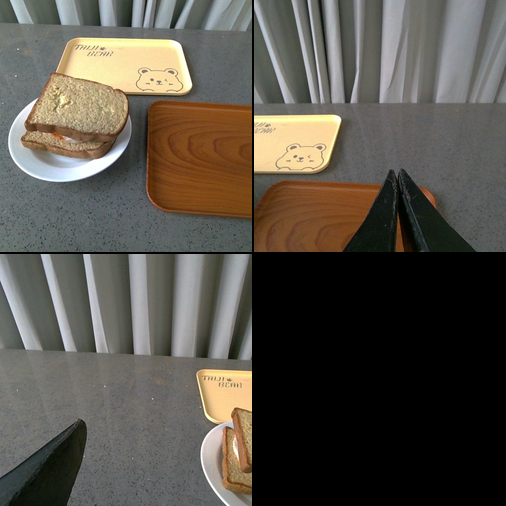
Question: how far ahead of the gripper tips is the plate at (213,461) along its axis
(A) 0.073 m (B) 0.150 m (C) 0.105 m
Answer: (B) 0.150 m

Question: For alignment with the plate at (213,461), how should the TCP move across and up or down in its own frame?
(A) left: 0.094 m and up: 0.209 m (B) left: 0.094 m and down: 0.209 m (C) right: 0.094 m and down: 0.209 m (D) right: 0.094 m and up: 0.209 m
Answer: (C) right: 0.094 m and down: 0.209 m

